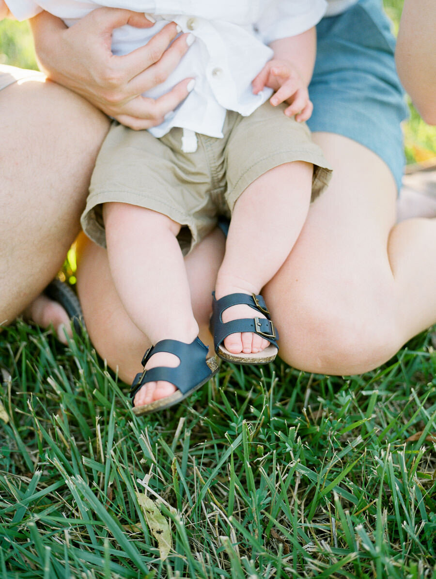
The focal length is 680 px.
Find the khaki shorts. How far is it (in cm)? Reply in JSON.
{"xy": [196, 170], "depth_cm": 81.0}
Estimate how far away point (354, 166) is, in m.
0.870
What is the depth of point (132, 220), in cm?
76.0
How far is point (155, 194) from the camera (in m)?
0.766
